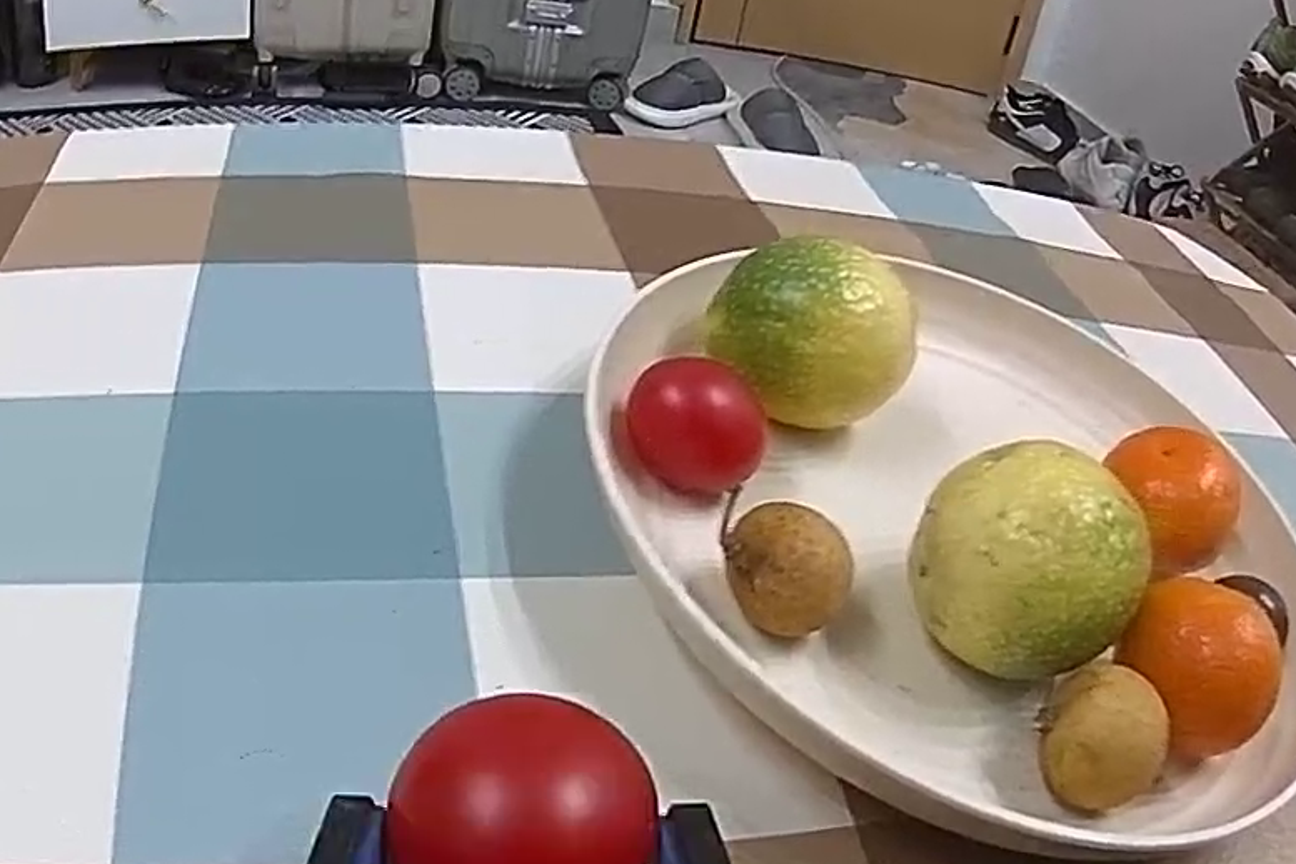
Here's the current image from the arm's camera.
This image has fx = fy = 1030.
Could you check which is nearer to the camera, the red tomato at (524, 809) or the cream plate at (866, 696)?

The red tomato

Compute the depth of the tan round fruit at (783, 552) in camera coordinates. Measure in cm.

Approximately 19.1 cm

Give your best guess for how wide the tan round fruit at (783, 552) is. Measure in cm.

Approximately 2.5 cm

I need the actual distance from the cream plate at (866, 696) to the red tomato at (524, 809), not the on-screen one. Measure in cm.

Approximately 11.1 cm

